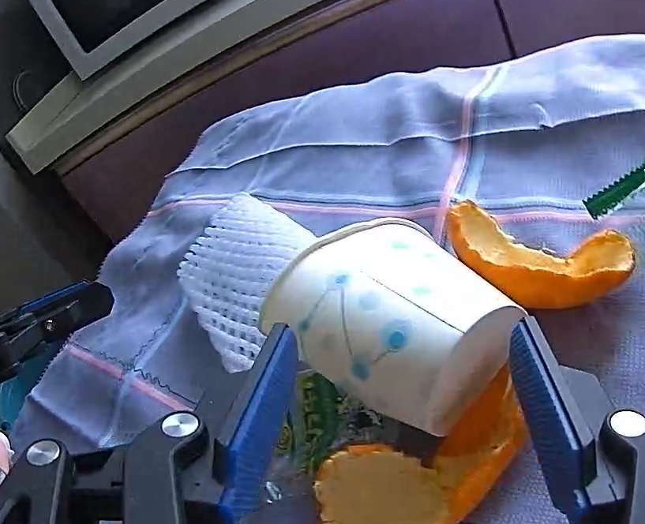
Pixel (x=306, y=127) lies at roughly 36.2 cm from the camera.
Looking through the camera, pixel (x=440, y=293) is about 15.0 cm away.
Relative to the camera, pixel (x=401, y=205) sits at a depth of 26.8 cm.
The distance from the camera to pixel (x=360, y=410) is 17.2 cm.
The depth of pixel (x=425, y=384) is 14.0 cm.
